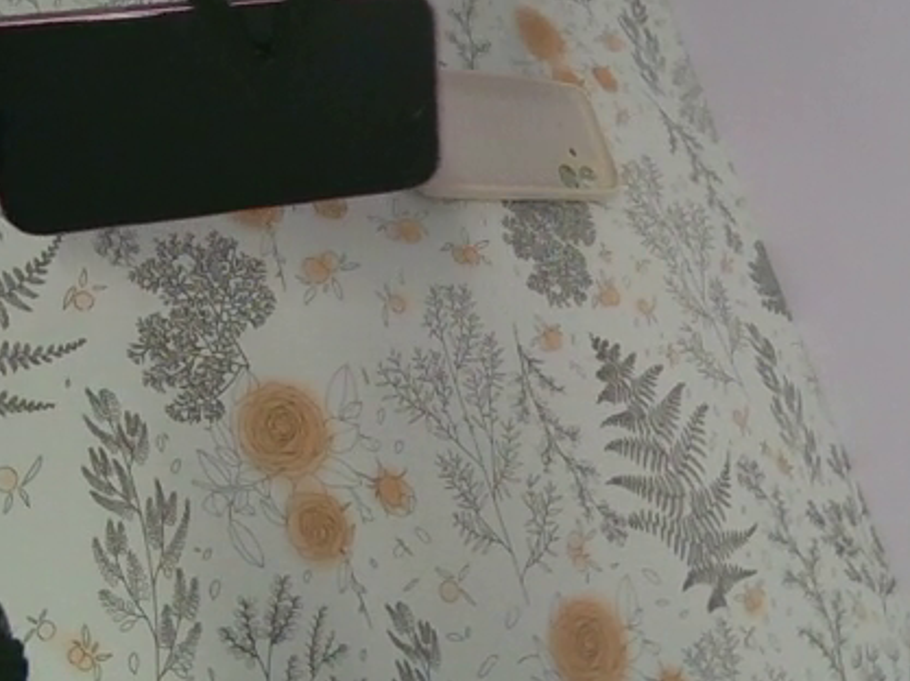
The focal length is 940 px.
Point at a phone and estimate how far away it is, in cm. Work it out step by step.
Position in the image: (147, 127)
Edge pixels: (191, 7), (213, 213)
Span in the image = sqrt((213 - 191)^2 + (213 - 7)^2) = 207 px
Actual span ≈ 6.9 cm
Depth = focal length * actual span / span in the image = 940 * 6.9 / 207 = 31.3 cm
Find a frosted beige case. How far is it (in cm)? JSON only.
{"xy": [527, 151], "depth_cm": 53.3}
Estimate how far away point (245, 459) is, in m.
0.366
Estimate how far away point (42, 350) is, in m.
0.336
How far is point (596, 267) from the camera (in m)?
0.532
